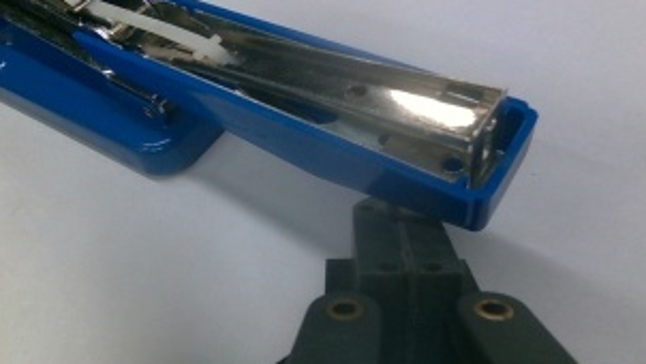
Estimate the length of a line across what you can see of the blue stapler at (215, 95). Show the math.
Actual size ~ 4.2 cm
Edges: (195, 160), (240, 16)
Size in the image = sqrt((240 - 195)**2 + (160 - 16)**2) = 151 px
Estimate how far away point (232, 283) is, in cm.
11.3
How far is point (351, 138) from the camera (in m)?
0.09
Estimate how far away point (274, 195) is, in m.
0.13
